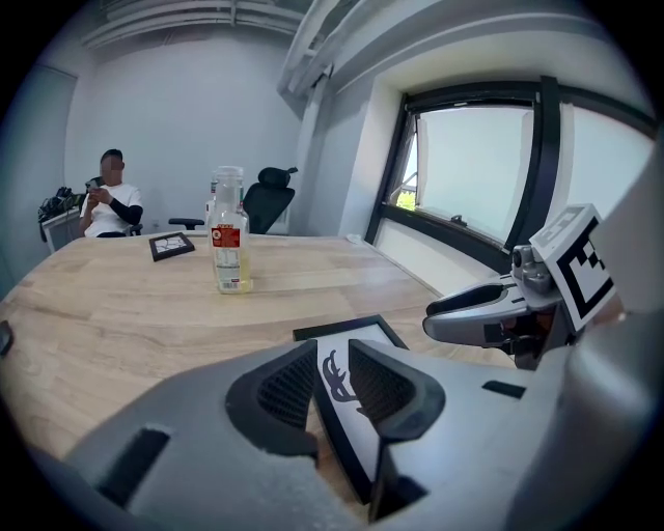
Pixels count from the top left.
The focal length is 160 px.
Operator: What's the z-distance of point [195, 177] from the camera?
1) 87.1 centimetres 2) 122.5 centimetres
Robot: 2
Operator: Which is closer: point [214, 254], point [429, 137]?
1) point [214, 254] 2) point [429, 137]
Robot: 1
Operator: camera distance: point [225, 211] less than point [429, 145]?
1) Yes 2) No
Robot: 1
Operator: Let me know whether point [303, 304] is farther from the camera than 35 centimetres.
1) Yes 2) No
Robot: 2
Operator: Give me the direct distance from point [429, 145] to point [411, 313].
1) 323.6 centimetres 2) 124.8 centimetres 3) 200.9 centimetres 4) 521.1 centimetres
Robot: 2
